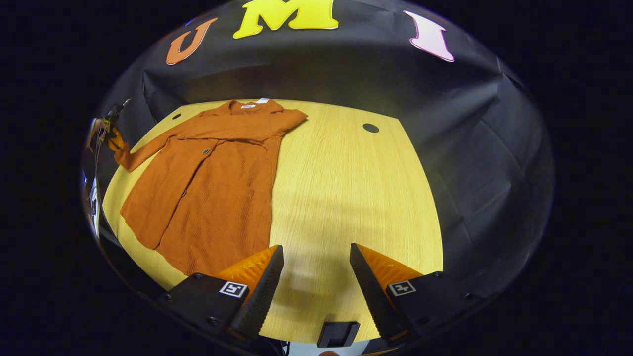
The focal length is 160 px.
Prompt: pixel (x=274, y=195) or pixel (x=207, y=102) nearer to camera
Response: Pixel (x=274, y=195)

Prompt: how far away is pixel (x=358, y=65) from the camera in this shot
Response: 36.8 centimetres

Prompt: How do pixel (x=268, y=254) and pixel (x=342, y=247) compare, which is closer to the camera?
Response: Pixel (x=268, y=254)

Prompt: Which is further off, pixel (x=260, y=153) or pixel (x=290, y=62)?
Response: Pixel (x=290, y=62)

